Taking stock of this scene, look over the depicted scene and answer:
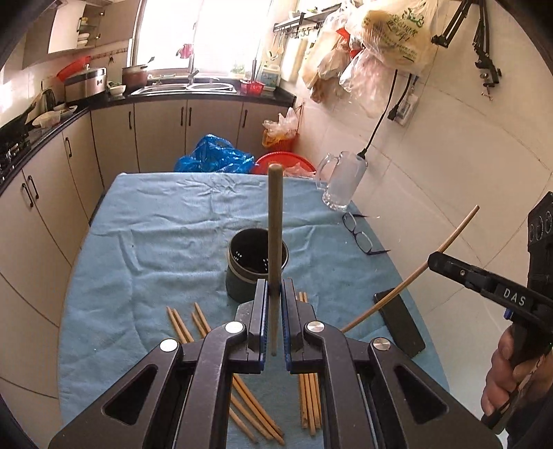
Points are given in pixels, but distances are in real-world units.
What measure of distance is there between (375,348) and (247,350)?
46 mm

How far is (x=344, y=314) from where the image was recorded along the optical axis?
350 millimetres

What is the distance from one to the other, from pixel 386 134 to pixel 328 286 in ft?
1.848

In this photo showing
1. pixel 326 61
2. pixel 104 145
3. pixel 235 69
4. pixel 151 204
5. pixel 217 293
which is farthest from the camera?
pixel 235 69

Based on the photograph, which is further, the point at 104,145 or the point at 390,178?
the point at 104,145

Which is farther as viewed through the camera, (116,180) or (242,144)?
(242,144)

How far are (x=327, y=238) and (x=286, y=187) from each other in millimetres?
201

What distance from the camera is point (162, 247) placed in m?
0.356

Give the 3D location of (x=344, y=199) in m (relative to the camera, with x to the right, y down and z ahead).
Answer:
(0.192, -0.085, 0.563)

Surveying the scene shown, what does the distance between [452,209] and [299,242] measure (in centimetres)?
42.3

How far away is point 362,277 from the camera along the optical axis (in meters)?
0.423

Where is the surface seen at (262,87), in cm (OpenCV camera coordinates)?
(-8.5, -99.5, 123.9)

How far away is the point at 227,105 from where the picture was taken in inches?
46.42

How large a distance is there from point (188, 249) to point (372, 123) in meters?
0.736

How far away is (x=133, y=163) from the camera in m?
1.246

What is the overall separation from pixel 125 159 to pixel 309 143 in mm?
1275

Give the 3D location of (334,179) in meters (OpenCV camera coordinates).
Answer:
(0.159, -0.137, 0.542)

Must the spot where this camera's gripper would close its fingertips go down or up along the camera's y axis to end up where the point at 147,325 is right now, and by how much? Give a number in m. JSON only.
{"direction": "down", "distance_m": 0.107}

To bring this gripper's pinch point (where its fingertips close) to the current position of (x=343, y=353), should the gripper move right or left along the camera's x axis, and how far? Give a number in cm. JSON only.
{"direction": "right", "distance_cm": 2.4}

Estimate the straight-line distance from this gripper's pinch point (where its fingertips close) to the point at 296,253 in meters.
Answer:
0.303

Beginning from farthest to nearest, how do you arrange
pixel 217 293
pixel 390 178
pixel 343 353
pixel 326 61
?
1. pixel 326 61
2. pixel 390 178
3. pixel 217 293
4. pixel 343 353

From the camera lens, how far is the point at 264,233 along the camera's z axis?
30.9 centimetres

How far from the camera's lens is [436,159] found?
442mm

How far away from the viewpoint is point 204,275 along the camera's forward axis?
13.49 inches

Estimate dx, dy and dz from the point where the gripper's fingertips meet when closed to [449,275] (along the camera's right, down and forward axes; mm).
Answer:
(153, 5, 6)

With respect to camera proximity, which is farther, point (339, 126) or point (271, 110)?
point (271, 110)

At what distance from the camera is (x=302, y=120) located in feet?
3.835
